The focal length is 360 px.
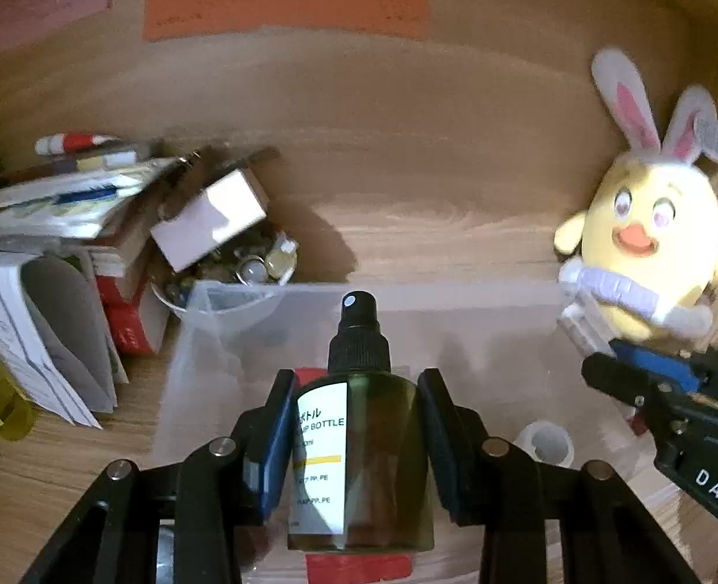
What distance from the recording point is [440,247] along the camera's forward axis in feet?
1.12

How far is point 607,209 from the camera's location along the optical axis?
0.27 m

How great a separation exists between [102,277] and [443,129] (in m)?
0.27

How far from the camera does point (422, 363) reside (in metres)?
0.25

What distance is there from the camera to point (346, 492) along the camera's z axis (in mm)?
78

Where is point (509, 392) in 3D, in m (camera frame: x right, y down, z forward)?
(0.110, 0.074, 0.238)

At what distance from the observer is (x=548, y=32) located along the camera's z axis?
0.21m

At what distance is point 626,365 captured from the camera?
127mm

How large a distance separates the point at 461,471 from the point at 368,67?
25.8 cm

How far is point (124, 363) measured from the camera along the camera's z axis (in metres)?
0.23

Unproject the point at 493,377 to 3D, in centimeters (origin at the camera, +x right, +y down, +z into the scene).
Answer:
(10.0, 6.4, 24.8)

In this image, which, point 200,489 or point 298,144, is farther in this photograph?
point 298,144

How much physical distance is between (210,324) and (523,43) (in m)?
0.32

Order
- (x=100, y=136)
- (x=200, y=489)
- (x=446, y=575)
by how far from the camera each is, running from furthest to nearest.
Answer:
(x=100, y=136) > (x=446, y=575) > (x=200, y=489)

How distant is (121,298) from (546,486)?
23.2cm

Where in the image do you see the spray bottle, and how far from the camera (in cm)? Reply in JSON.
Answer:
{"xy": [361, 437], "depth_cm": 8.6}

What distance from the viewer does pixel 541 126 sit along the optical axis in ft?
0.89

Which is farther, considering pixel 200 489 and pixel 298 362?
pixel 298 362
